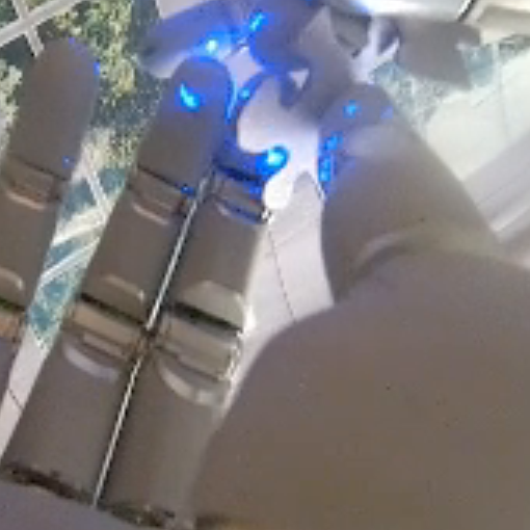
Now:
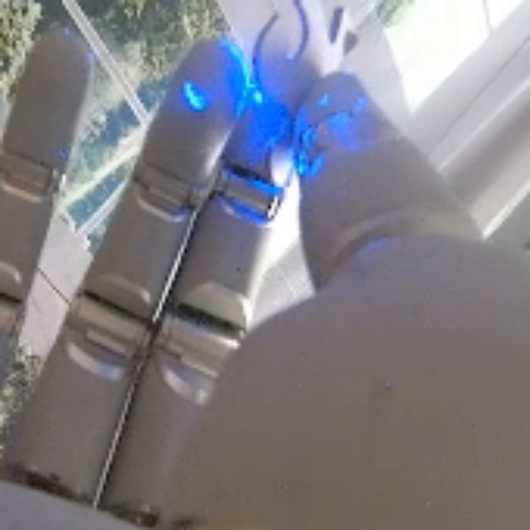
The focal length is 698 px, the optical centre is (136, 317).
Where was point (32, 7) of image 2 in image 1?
[13, 73]
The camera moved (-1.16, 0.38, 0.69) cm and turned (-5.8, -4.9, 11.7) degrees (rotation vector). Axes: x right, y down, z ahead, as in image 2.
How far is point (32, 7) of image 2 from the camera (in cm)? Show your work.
In image 1: (13, 73)
Lens distortion: small, but non-square pixels can throw off triangulation
Depth by eye ≈ 56.2 cm
